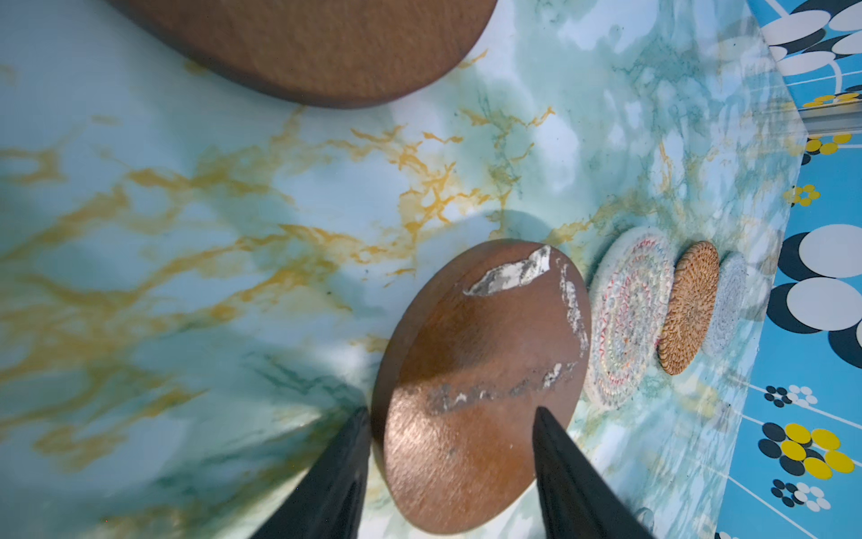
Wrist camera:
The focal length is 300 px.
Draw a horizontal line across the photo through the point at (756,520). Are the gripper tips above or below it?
above
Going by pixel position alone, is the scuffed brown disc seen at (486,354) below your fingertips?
no
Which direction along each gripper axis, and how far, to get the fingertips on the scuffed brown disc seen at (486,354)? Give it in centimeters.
right: 1.4; up: 1.0; forward: 1.7
